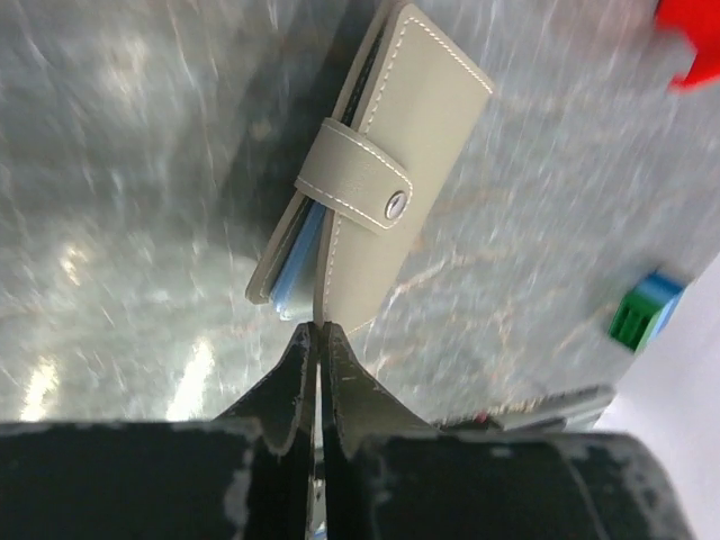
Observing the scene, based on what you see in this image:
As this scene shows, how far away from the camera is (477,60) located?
19.5 cm

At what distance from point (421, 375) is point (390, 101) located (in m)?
0.214

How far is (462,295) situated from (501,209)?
56 millimetres

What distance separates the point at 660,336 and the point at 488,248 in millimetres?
598

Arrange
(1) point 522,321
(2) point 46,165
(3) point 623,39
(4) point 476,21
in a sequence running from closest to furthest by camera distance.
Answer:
(2) point 46,165
(4) point 476,21
(3) point 623,39
(1) point 522,321

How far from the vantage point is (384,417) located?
0.079 meters

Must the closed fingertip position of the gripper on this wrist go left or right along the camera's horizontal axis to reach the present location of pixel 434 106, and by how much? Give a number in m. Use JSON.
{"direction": "right", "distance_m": 0.036}

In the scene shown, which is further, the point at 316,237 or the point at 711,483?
the point at 711,483

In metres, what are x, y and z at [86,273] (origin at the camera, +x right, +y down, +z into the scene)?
(-0.081, 0.001, 0.139)

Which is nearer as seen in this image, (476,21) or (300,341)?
(300,341)

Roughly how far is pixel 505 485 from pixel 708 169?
528 mm

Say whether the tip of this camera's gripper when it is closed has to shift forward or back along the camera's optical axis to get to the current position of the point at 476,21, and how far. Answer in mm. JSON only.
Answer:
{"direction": "forward", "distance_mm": 35}

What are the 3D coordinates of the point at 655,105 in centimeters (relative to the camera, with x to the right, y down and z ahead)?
(18.4, -10.3, 31.6)

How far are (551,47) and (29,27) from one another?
0.202 m

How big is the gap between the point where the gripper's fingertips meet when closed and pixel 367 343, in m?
0.110

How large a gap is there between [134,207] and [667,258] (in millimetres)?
552

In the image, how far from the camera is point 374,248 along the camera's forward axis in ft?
0.520

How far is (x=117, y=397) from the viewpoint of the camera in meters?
0.171

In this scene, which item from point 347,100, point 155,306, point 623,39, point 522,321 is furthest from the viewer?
point 522,321

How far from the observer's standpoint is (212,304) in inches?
6.93

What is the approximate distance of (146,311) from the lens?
0.159m

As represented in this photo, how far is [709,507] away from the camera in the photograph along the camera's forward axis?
2.281 feet

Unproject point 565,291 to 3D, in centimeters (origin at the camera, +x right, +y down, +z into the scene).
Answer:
(16.2, 1.8, 39.7)

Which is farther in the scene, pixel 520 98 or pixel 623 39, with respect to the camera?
pixel 623 39

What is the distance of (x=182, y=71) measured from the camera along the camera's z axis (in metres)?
0.127

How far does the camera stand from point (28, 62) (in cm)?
10.4

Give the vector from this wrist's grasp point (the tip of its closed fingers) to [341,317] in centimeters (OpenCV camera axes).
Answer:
(0.6, -0.4, 0.8)
